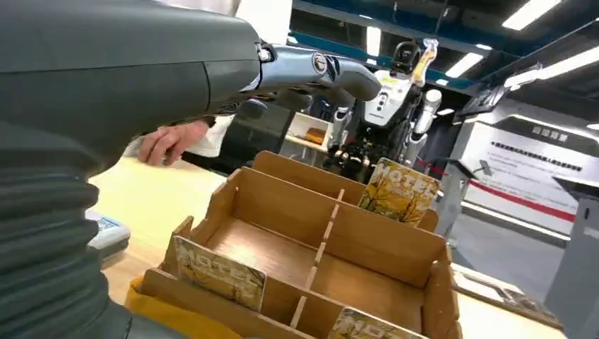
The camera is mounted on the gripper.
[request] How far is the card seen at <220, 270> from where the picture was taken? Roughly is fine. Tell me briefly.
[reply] Approximately 6 in.
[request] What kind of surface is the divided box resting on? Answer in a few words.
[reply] A light wood-coloured tabletop
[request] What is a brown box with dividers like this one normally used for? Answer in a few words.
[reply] Sorting and storing small items
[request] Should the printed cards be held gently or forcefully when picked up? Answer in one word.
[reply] Gently
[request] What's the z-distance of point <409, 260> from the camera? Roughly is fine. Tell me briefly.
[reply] It's about 11 in away.
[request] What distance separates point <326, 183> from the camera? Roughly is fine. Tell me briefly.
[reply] I'd say 12 in.
